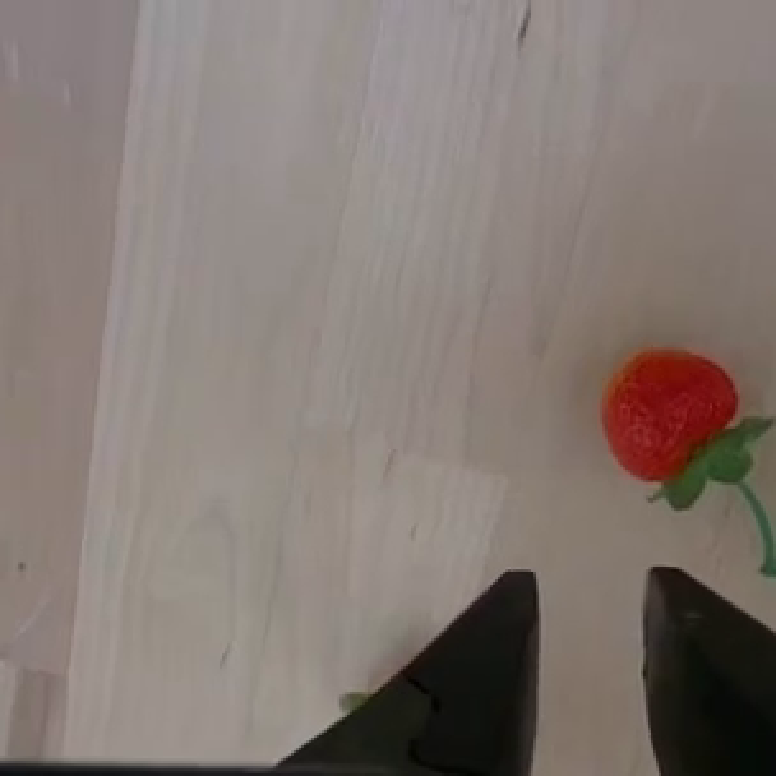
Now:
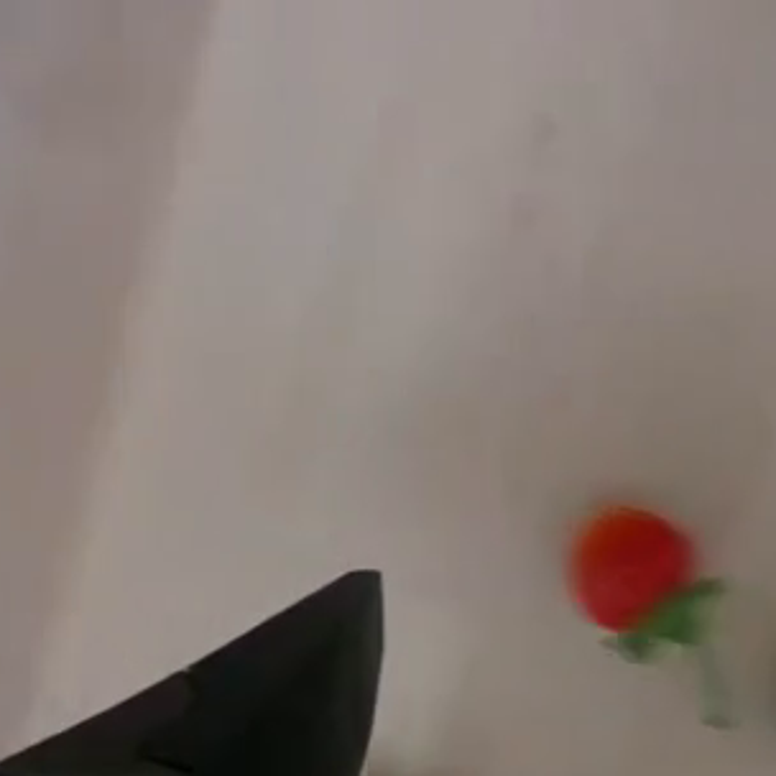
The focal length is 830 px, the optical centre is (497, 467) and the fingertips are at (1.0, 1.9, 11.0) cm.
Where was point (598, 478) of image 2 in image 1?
[630, 312]
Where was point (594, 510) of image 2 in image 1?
[623, 353]
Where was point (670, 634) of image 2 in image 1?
[713, 477]
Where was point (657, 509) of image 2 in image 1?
[692, 345]
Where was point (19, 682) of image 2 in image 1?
[54, 585]
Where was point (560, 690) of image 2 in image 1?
[600, 546]
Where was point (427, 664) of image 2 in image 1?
[459, 527]
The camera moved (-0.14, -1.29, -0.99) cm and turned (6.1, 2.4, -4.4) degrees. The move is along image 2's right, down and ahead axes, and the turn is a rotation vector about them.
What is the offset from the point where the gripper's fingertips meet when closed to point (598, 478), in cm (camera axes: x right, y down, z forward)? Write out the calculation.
Match in image 1: (630, 312)
Lens distortion: small
With the camera's turn undone = (630, 312) rotated by (-6.1, -2.4, 4.4) degrees = (601, 412)
Shift in y = 412 − 478 = -66 px
Pixels from centre = 412 − 467 = -55 px
Depth = (focal length × move down − pixels from centre × move ahead) ÷ shift = (830 × (-1.29) − (-55) × (-0.99)) ÷ (-66) = (-1070.7 − 54.45) ÷ (-66) = -1125.15 ÷ (-66) = 17.0 cm
Right of the camera = (x − centre x) × depth ÷ focal length = (598 − 497) × 17.0 ÷ 830 = 2.1 cm
Down from the camera = (y − centre y) × depth ÷ focal length = (478 − 467) × 17.0 ÷ 830 = 0.2 cm
From the fingertips = (right, down, depth) − fingertips = (2.1, 0.2, 17.0) − (1.0, 1.9, 11.0) = (1.1, -1.7, 6.0) cm
If I closed now, would that point be between the fingertips? no
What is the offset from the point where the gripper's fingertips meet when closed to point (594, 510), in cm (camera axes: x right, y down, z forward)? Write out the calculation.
Match in image 1: (623, 353)
Lens distortion: small
With the camera's turn undone = (623, 353) rotated by (-6.1, -2.4, 4.4) degrees = (592, 451)
Shift in y = 451 − 510 = -59 px
Pixels from centre = 451 − 467 = -16 px
Depth = (focal length × move down − pixels from centre × move ahead) ÷ shift = (830 × (-1.29) − (-16) × (-0.99)) ÷ (-59) = (-1070.7 − 15.84) ÷ (-59) = -1086.54 ÷ (-59) = 18.4 cm
Right of the camera = (x − centre x) × depth ÷ focal length = (594 − 497) × 18.4 ÷ 830 = 2.2 cm
Down from the camera = (y − centre y) × depth ÷ focal length = (510 − 467) × 18.4 ÷ 830 = 1.0 cm
From the fingertips = (right, down, depth) − fingertips = (2.2, 1.0, 18.4) − (1.0, 1.9, 11.0) = (1.2, -0.9, 7.4) cm
If I closed now, would that point be between the fingertips? no
